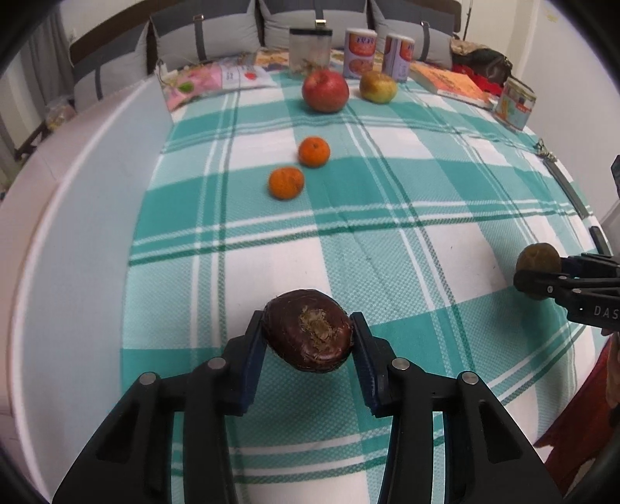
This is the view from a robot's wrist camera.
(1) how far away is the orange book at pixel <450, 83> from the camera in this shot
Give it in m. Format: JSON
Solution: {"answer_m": 0.397}
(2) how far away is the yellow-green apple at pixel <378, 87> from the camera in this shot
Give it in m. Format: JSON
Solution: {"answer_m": 0.298}
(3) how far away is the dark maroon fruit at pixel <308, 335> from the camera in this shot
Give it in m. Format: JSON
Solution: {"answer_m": 0.098}
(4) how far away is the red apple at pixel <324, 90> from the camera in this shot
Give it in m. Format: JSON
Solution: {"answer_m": 0.260}
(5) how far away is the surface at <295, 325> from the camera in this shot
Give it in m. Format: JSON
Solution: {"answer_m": 0.099}
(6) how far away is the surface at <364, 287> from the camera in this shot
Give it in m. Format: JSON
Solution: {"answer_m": 0.169}
